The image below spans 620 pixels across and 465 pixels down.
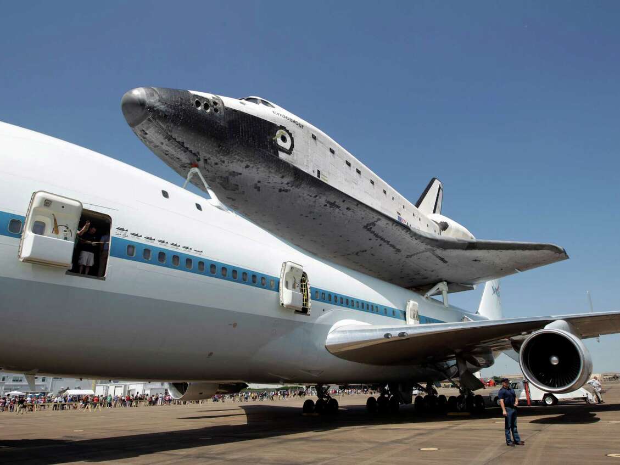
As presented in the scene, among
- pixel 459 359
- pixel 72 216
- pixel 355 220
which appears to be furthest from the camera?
pixel 355 220

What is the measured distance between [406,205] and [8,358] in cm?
1884

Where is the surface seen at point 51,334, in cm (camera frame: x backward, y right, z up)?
(-629, -358, -141)

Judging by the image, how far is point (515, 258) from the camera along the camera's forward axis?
2326 cm

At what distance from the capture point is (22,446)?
31.4 feet

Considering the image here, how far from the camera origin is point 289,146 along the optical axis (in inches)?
638

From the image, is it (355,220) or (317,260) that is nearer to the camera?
(317,260)

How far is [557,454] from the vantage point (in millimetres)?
6501

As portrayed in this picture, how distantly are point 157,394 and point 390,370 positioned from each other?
1630 inches

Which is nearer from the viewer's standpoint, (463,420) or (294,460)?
(294,460)

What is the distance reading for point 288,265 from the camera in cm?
1059

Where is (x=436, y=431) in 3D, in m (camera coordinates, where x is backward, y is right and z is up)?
(-10.00, 2.83, -4.43)

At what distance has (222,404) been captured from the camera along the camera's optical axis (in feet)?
125

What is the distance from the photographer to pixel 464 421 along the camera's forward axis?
12379 millimetres

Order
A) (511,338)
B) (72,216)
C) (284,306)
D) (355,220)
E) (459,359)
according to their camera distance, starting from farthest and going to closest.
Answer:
(355,220)
(459,359)
(511,338)
(284,306)
(72,216)

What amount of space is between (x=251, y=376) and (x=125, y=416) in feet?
48.6

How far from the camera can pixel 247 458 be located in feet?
22.4

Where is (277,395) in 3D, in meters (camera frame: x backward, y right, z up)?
(-65.70, -4.78, -23.66)

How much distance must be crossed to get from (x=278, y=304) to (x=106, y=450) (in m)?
4.19

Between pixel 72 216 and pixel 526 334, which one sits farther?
pixel 526 334

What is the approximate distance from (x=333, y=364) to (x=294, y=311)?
2448 mm

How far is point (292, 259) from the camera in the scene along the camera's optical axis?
439 inches

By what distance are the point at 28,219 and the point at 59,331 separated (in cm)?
160
